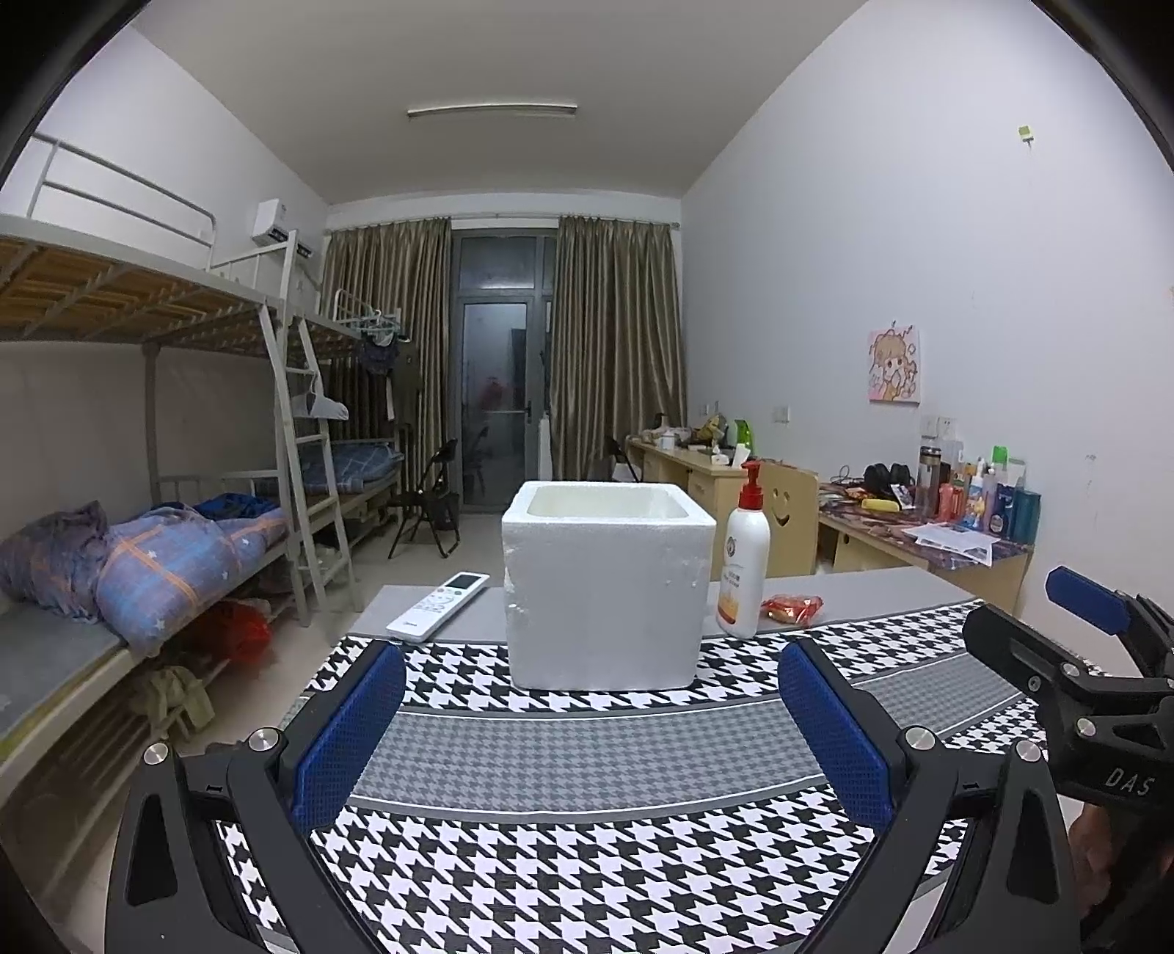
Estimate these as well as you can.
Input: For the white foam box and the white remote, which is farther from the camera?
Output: white remote
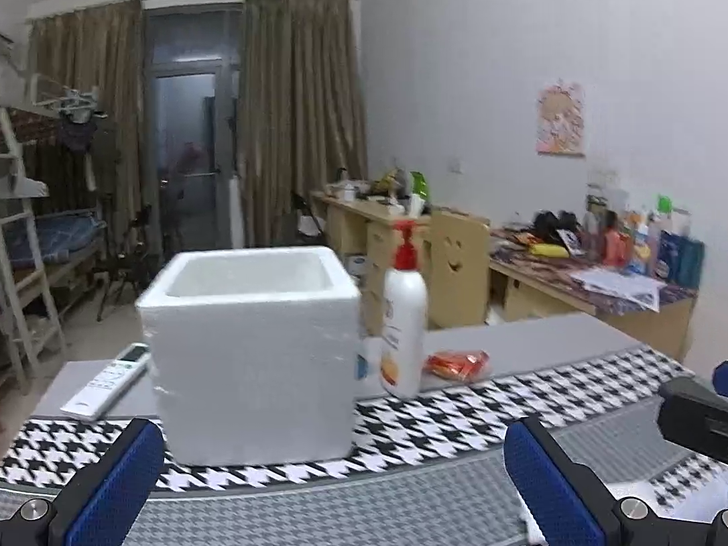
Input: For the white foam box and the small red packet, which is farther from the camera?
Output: small red packet
